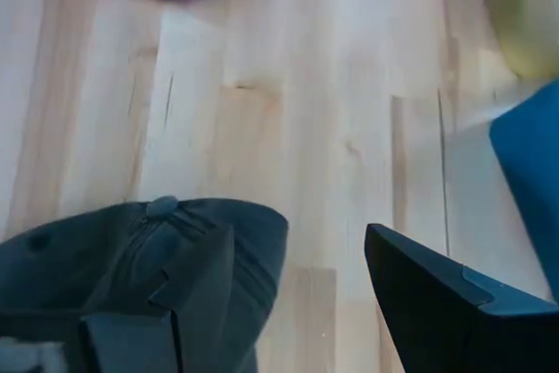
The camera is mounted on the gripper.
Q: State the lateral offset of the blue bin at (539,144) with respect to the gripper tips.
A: 18.1 centimeters right to line up with the blue bin at (539,144).
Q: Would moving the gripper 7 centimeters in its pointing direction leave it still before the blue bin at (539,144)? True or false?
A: True
